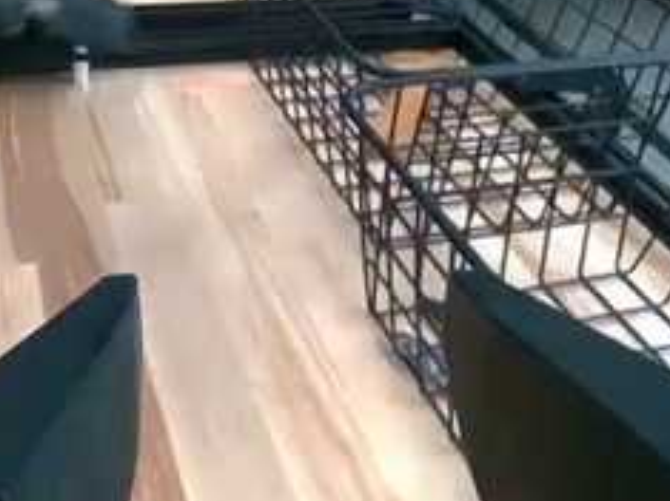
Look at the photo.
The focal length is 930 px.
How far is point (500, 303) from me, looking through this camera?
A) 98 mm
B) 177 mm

A)

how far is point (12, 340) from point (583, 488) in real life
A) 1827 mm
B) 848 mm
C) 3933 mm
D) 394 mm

D)

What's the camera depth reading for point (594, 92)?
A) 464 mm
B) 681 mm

B)

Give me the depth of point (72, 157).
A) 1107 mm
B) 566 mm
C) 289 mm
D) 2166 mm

B)

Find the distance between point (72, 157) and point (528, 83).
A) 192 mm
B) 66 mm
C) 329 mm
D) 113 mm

C)

